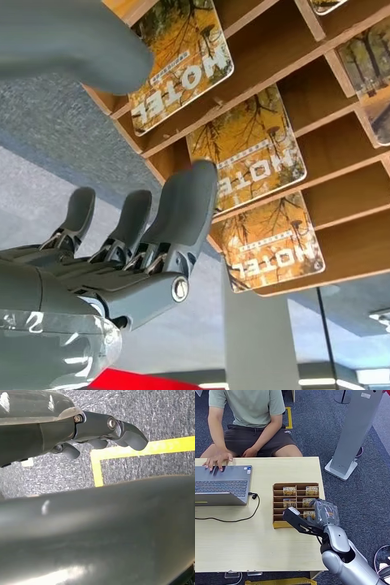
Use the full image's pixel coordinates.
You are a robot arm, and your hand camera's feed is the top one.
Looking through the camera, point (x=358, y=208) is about 18.2 cm away.
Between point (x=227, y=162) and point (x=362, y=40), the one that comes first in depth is point (x=362, y=40).
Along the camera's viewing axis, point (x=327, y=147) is 17.9 cm out.
